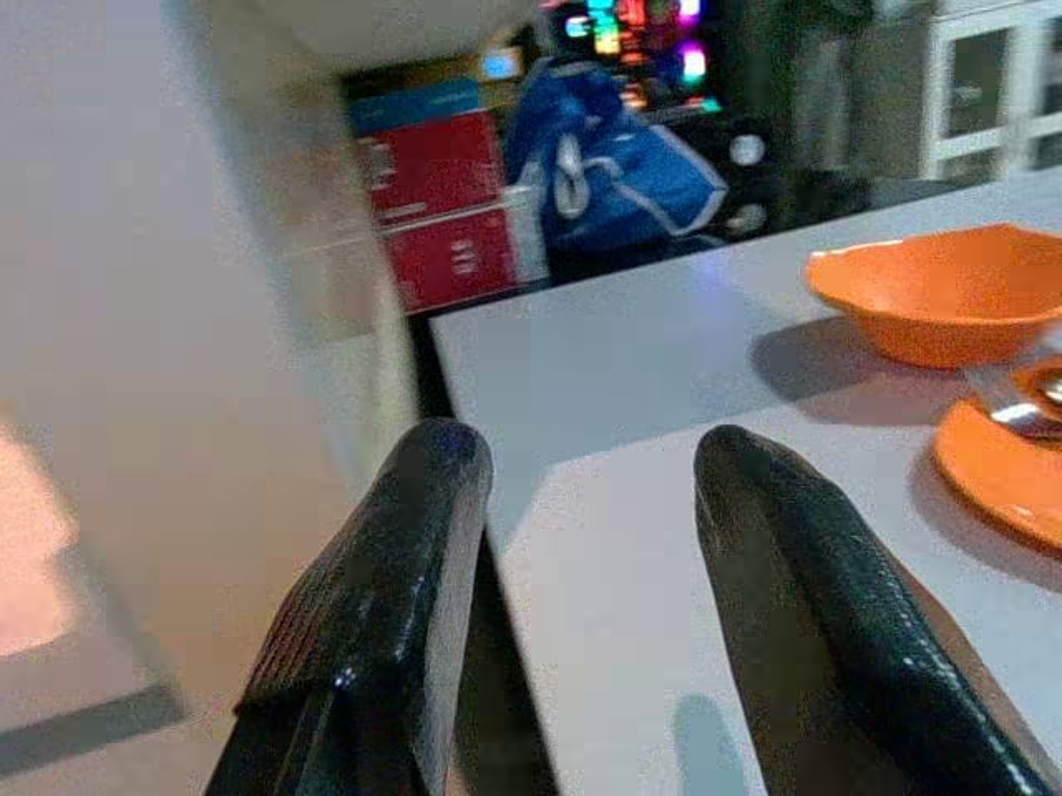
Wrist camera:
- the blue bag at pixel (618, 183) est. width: 25.2 cm.
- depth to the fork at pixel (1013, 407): 37.5 cm.
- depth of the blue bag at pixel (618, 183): 87.2 cm.
